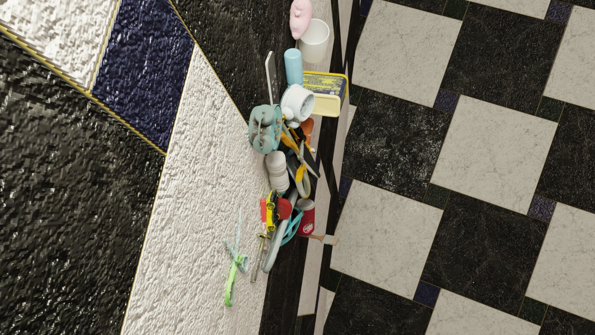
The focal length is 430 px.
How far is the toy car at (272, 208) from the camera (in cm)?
95.9
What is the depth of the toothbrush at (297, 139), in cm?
116.4
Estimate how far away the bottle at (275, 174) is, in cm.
95.6
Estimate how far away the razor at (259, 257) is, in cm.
91.6
